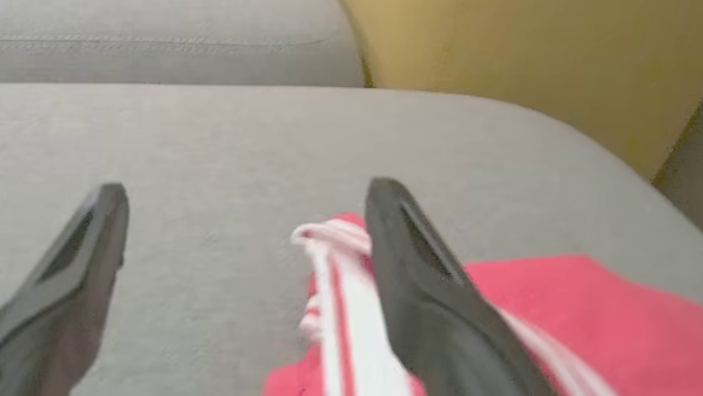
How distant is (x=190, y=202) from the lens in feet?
0.88

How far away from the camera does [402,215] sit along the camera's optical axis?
0.10m

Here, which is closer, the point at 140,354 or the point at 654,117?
the point at 140,354

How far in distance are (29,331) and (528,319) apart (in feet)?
0.50

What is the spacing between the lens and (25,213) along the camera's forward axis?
23.8cm

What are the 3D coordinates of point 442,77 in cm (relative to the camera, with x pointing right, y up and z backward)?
(8.0, 10.8, -54.9)

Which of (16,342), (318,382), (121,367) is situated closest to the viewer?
(16,342)

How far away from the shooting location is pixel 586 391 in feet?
0.55

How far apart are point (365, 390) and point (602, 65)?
1.571 ft

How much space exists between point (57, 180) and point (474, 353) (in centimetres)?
23.9

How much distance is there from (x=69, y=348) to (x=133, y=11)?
480 millimetres

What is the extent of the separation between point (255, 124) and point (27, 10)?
278 millimetres

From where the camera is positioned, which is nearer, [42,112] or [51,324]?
[51,324]

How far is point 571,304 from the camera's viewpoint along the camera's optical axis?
194 mm

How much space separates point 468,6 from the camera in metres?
0.51

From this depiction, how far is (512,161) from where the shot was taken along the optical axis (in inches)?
14.43

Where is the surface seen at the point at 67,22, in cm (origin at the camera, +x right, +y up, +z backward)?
(-24.2, 15.0, -46.6)

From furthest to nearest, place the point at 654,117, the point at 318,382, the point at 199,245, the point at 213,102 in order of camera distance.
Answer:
the point at 654,117, the point at 213,102, the point at 199,245, the point at 318,382

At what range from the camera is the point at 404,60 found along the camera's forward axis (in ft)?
1.88

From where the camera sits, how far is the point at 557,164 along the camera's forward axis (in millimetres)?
380

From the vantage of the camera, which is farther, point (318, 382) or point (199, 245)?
point (199, 245)

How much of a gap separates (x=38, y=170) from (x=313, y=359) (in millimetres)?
169

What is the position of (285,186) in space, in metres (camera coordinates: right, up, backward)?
(-0.033, 0.006, -0.293)
